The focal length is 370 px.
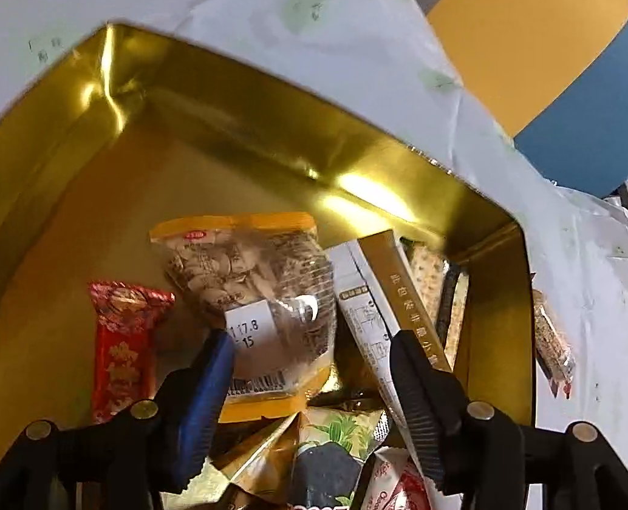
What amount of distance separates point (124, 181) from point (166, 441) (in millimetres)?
142

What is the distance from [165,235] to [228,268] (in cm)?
3.8

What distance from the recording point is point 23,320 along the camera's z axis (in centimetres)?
12.3

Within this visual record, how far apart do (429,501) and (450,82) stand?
373mm

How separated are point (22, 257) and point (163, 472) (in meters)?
0.132

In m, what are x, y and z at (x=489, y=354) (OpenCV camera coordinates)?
(0.106, 0.061, 0.204)

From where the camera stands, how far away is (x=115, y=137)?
173mm

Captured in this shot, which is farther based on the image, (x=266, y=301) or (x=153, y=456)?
(x=266, y=301)

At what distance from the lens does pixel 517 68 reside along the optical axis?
72.5 centimetres

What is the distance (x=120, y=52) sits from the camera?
156 mm

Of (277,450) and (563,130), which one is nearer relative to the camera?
(277,450)

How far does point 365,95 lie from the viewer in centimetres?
27.6

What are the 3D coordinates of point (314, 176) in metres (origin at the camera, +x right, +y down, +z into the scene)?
(0.000, -0.046, 0.218)

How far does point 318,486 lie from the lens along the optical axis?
0.403 feet

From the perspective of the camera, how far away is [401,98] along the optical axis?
0.967 feet

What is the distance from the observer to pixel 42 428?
59 mm

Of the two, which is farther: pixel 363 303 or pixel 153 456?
pixel 363 303

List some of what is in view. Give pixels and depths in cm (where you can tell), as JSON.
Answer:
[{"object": "gold-lined box", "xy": [34, 190], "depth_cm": 14.3}, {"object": "clear-and-orange packet", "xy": [253, 294]}, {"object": "small red packet", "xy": [122, 348], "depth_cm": 12.5}]
